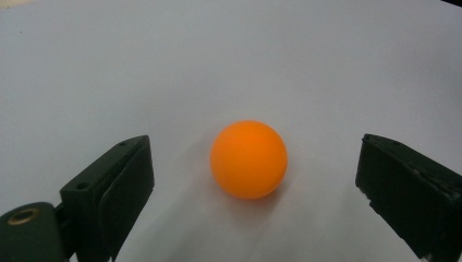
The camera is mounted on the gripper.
From the lens, the orange ball at (247, 153) is about 10.8 centimeters away.
The real-world width of the orange ball at (247, 153) is close to 3.7 centimeters.
